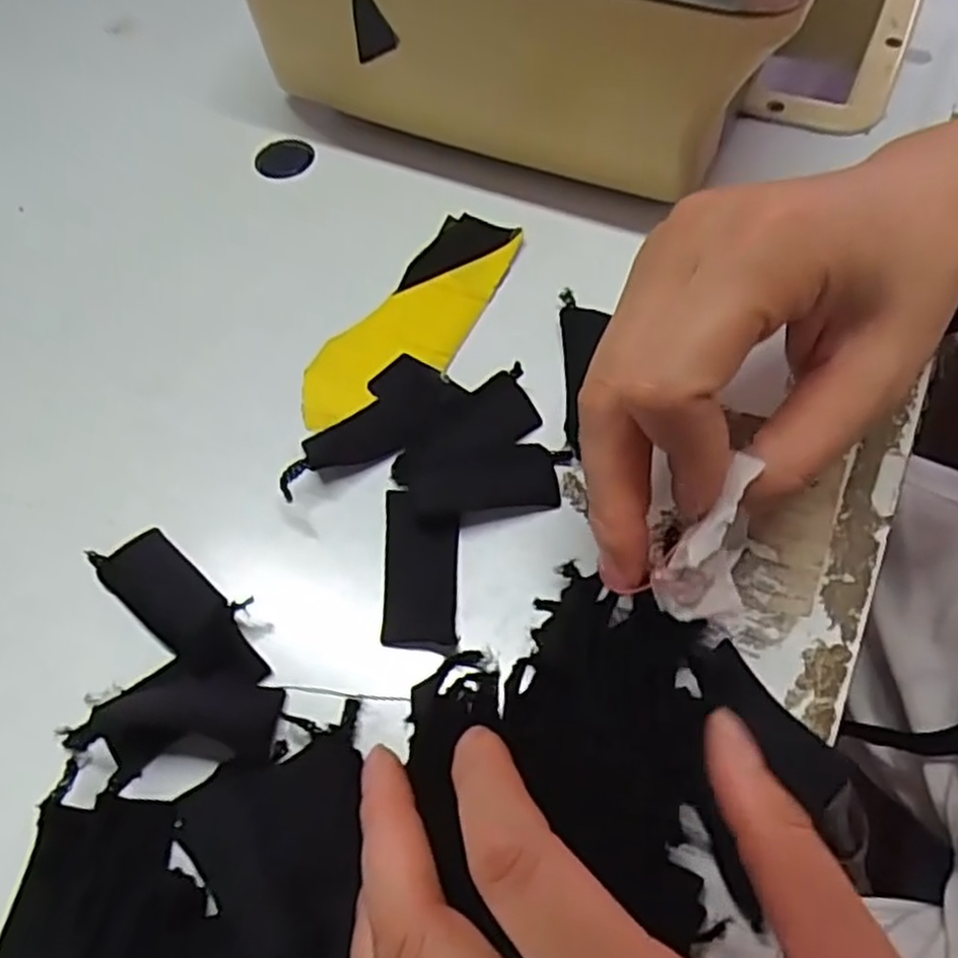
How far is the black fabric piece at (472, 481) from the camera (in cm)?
24.2
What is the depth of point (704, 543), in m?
0.18
